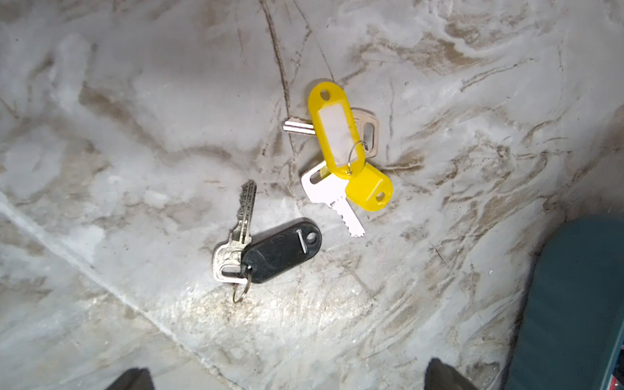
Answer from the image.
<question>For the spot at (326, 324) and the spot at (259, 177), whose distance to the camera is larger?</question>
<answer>the spot at (326, 324)</answer>
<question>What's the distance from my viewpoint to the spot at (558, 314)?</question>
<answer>about 0.230 meters</answer>
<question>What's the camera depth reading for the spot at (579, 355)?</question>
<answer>about 0.212 meters</answer>
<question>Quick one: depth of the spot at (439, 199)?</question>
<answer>about 0.217 meters</answer>
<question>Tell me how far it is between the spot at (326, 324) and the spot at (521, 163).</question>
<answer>about 0.164 meters</answer>
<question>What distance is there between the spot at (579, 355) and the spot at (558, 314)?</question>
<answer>about 0.024 meters</answer>
